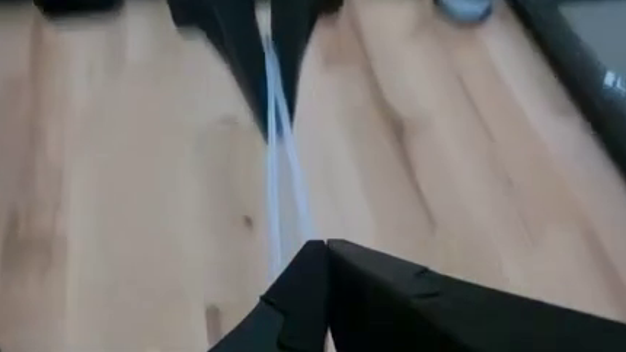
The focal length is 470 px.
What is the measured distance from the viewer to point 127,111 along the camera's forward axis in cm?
38.5

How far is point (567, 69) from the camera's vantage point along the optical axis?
469 mm

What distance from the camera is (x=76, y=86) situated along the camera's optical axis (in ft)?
1.29

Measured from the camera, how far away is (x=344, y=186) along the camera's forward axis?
374 mm

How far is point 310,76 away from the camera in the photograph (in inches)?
17.10

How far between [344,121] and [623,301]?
0.25 metres

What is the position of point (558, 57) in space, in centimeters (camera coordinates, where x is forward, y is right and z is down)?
(47.9, 24.0, -11.7)

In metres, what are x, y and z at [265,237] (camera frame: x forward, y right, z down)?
(0.341, -0.035, 0.045)

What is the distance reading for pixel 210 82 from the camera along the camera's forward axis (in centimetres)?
41.5

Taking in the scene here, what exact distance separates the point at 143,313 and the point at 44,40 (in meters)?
0.28

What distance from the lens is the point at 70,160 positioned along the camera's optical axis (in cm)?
35.2

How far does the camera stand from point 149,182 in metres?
0.35

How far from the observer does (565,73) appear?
0.47 metres

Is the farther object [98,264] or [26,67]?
[26,67]

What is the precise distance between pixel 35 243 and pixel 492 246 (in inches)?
13.08

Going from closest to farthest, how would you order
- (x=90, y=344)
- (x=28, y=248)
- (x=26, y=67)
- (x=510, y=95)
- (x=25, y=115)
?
(x=90, y=344) < (x=28, y=248) < (x=25, y=115) < (x=26, y=67) < (x=510, y=95)

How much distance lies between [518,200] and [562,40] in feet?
0.66

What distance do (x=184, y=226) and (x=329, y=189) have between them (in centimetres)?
11.5

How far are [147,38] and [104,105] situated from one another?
0.288 ft

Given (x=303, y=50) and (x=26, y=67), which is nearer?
(x=303, y=50)

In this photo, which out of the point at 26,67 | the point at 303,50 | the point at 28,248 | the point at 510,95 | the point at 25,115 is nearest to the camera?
the point at 303,50

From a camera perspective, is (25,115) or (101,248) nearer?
(101,248)

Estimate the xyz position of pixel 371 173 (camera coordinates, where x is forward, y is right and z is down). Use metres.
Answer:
(0.385, 0.047, -0.002)
